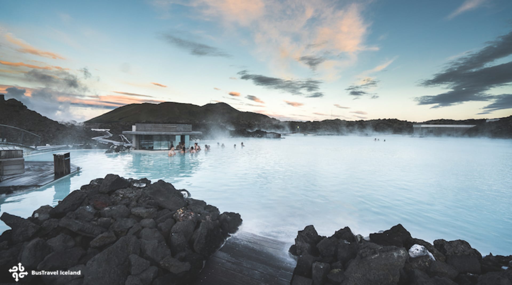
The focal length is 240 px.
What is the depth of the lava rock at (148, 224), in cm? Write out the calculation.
Endpoints: (139, 223), (155, 223)
True span ≈ 36.4 cm
Span in pixels = 155 − 139 = 16 px
Depth = focal length × true span ÷ span in pixels = 240 × 36.4 ÷ 16 = 546.0 cm
